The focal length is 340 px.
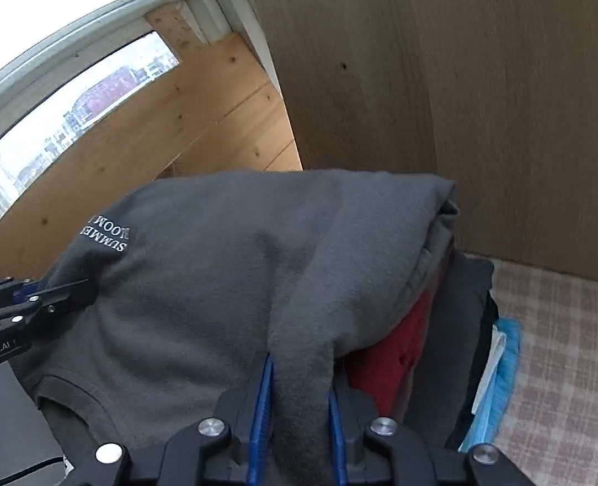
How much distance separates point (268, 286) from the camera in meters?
0.141

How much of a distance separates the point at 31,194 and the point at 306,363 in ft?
1.041

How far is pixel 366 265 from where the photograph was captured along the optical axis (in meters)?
0.110

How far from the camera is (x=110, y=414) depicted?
132 millimetres

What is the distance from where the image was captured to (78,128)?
1.058ft

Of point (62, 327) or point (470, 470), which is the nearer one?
point (470, 470)

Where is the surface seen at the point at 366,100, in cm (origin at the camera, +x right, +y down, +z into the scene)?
(6.7, -14.4, 31.6)

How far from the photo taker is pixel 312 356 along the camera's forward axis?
3.68 inches

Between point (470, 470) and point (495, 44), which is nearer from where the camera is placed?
point (470, 470)

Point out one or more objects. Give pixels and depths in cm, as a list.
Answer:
- red garment (390,347): 11.8 cm

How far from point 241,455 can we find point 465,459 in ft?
0.169

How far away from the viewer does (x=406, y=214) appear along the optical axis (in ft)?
0.404

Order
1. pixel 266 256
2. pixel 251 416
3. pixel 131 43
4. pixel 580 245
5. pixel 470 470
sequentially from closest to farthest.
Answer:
pixel 470 470 < pixel 251 416 < pixel 266 256 < pixel 580 245 < pixel 131 43

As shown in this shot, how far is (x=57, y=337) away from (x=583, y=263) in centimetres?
45.3

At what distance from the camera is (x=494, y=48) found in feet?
0.670

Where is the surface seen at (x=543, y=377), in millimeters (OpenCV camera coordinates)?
(218, 113, 227)

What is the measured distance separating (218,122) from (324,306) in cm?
38.1

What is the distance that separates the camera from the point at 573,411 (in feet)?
0.629
